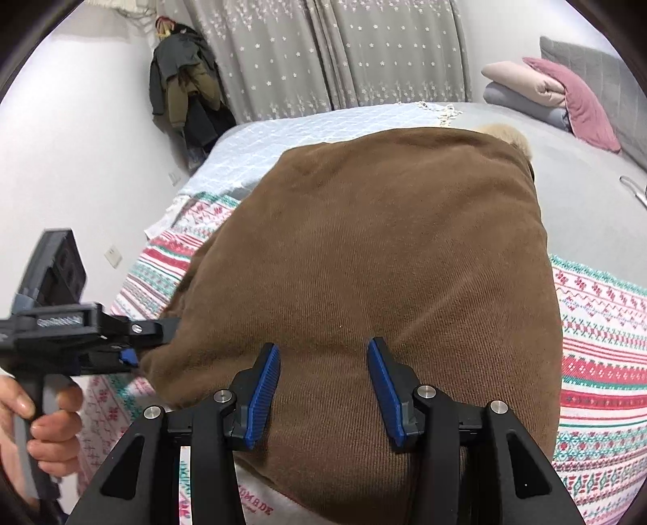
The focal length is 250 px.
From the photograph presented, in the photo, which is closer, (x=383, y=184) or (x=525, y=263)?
(x=525, y=263)

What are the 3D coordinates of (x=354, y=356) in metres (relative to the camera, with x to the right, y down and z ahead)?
(0.014, 0.034, 0.105)

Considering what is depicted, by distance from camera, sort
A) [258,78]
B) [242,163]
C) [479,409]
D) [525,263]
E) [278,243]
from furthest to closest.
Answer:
[258,78] > [242,163] > [278,243] > [525,263] > [479,409]

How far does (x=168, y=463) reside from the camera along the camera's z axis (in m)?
0.047

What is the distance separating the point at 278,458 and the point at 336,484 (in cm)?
2.6

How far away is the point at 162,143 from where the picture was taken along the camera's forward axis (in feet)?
4.041

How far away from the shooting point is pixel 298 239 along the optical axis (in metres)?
0.149

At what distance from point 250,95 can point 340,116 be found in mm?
1133

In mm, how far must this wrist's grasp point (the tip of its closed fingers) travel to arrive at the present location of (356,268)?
45

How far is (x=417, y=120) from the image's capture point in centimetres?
60.0

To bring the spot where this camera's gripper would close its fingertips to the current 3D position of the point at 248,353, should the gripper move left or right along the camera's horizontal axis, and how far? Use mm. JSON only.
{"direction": "left", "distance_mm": 41}

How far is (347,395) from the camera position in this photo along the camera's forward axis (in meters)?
0.092

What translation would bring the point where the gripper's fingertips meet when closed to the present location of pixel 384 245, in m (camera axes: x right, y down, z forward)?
(0.032, -0.055, 0.003)

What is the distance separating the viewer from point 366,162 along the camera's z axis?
0.582 feet

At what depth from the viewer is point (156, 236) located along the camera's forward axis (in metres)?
0.355

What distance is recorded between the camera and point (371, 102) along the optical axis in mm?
1547

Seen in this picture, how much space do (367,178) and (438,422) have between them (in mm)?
158

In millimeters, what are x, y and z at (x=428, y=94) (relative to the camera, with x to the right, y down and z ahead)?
(883, -1575, 1504)

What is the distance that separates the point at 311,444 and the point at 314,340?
4.9 centimetres

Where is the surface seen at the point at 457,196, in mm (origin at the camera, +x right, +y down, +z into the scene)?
(86, -54, 135)

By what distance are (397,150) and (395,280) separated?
0.127 metres

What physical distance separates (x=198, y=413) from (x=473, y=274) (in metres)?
0.130

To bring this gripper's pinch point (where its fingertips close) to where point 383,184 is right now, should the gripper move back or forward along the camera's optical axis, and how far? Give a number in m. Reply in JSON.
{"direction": "forward", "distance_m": 0.029}

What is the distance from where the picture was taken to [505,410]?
5.5 cm

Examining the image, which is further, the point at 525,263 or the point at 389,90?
the point at 389,90

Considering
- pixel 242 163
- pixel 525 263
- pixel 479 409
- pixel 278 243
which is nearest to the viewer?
pixel 479 409

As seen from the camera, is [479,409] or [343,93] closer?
[479,409]
